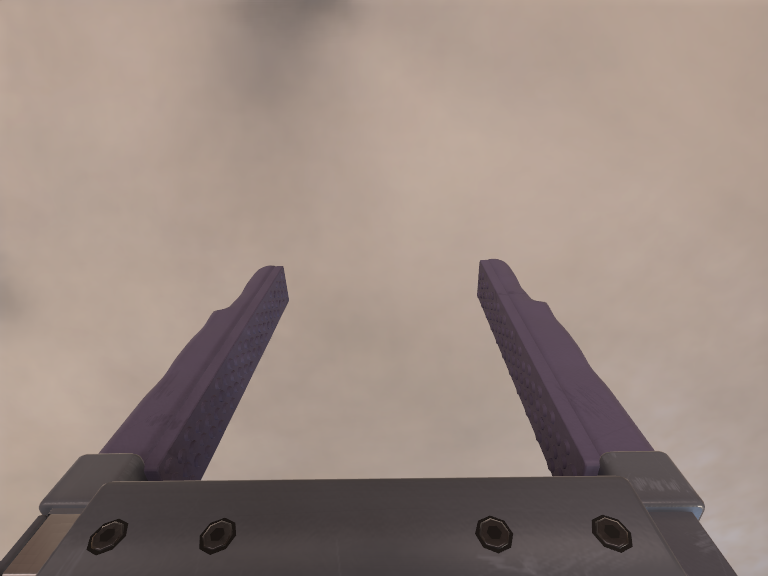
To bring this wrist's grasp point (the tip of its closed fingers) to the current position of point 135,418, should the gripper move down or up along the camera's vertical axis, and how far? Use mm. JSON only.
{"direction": "down", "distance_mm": 32}

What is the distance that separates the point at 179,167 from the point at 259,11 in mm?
132

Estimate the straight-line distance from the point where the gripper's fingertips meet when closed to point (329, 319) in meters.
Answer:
0.224

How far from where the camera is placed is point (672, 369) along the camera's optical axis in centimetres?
40.3

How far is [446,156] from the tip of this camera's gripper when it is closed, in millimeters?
185

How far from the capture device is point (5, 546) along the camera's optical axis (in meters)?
0.564

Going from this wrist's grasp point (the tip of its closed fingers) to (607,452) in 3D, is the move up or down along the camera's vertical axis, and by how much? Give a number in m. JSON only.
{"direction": "down", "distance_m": 0.034}

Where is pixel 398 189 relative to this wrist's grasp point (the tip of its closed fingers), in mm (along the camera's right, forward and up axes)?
(13, 158, 78)

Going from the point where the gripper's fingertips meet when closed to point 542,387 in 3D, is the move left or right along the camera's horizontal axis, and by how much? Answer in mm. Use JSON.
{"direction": "right", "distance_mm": 39}

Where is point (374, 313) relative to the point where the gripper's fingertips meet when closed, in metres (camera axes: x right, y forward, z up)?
(-0.008, 0.212, -0.028)

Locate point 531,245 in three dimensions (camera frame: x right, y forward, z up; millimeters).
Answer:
(129, 346, 37)

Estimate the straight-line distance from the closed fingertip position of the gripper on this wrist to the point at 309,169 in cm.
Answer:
18.8

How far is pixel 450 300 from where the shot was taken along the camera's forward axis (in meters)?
0.372

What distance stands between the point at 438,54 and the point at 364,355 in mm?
271

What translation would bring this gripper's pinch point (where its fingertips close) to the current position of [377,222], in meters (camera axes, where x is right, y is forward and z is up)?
(-0.005, 0.171, 0.053)

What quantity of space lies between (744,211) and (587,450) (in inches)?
14.78

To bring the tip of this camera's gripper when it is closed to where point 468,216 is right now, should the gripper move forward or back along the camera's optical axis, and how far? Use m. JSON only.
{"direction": "forward", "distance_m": 0.167}

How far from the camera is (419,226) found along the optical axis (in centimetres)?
34.0

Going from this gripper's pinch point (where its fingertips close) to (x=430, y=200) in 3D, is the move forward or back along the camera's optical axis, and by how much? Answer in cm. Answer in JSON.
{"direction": "forward", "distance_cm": 16.2}

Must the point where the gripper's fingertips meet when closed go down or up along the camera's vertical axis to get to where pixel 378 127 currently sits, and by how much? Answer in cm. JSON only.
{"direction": "up", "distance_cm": 12.1}
